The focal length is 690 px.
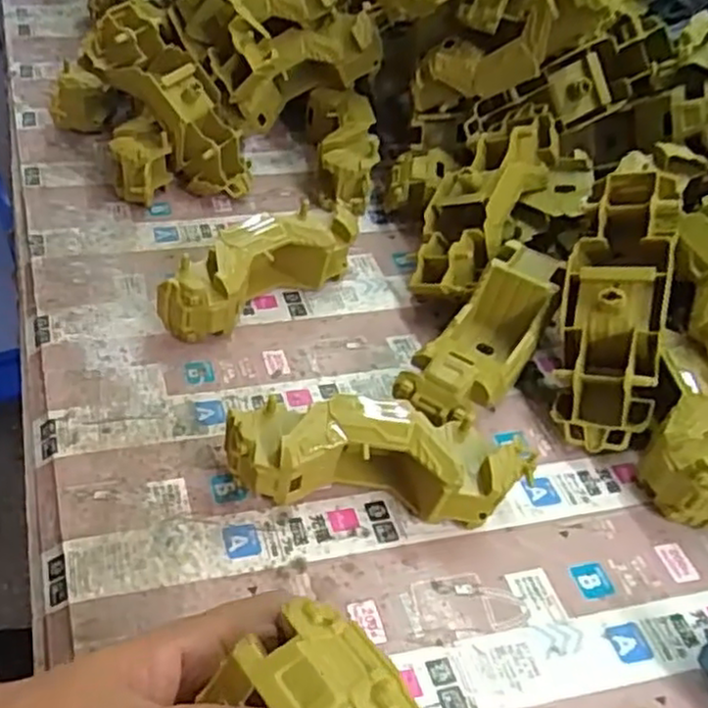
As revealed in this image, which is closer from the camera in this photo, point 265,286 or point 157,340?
point 157,340

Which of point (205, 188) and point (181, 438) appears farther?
point (205, 188)

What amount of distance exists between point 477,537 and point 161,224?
35.6 centimetres

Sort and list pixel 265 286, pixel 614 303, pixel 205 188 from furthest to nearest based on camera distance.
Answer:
pixel 205 188, pixel 265 286, pixel 614 303

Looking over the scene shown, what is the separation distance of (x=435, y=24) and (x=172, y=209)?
273 millimetres

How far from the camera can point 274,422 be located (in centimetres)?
39.6

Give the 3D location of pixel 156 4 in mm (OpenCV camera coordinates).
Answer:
(-183, -319, 627)

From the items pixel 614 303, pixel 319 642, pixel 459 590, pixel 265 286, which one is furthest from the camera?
pixel 265 286

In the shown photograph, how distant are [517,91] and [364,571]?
416 mm

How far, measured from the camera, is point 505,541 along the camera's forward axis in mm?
426

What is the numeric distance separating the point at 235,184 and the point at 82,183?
13.9 centimetres

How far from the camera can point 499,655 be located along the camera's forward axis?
1.233 ft

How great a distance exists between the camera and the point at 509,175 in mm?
545

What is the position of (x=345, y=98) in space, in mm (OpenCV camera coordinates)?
(-14, -235, 665)

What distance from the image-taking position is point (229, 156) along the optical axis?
2.022 feet

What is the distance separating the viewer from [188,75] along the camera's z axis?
58.2 centimetres

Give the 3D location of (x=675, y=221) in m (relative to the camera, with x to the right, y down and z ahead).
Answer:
(0.202, -0.084, 0.506)

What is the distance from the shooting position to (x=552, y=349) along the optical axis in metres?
0.551

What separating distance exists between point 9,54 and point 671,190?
675mm

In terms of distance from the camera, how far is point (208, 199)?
0.611m

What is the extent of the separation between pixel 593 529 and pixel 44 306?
0.398m

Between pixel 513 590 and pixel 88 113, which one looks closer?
pixel 513 590

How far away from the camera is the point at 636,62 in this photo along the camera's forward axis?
2.106 feet
